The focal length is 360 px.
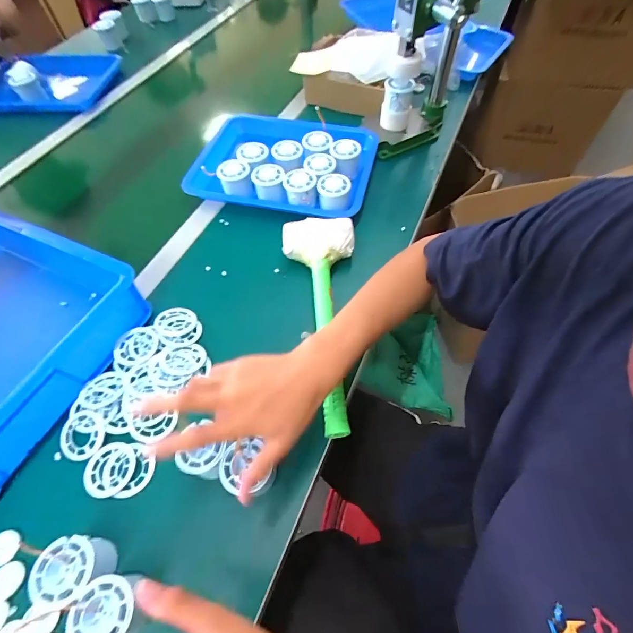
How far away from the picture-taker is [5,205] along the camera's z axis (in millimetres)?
1034

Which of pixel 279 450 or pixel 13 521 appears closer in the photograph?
pixel 279 450

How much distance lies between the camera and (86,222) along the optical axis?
1178 millimetres

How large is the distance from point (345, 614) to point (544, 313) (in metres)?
0.476

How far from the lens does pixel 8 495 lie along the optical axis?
426mm

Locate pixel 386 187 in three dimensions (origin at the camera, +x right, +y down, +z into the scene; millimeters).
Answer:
(136, -248, 686)

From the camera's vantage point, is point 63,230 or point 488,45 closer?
point 488,45

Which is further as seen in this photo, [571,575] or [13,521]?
[13,521]

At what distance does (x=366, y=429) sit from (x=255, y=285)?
323 millimetres

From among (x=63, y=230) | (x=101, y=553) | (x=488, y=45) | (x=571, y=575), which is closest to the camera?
(x=571, y=575)

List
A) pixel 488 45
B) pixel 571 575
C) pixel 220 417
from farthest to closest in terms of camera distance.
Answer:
pixel 488 45
pixel 220 417
pixel 571 575

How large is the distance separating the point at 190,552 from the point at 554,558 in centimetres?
36.1

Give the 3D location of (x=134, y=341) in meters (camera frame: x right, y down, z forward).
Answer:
(-0.256, 0.035, 0.515)

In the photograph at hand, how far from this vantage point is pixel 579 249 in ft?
0.841

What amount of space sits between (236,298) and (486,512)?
0.440 meters

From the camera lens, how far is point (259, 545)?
43.2 centimetres

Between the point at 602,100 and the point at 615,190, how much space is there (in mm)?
1757

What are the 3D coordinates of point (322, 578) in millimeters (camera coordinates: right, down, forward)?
(9, 385, 540)

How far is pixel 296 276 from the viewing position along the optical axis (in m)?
0.585

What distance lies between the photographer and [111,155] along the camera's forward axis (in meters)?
1.152

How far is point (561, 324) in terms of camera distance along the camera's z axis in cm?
27.0

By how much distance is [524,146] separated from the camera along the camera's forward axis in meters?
1.559

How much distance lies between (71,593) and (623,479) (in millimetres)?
450
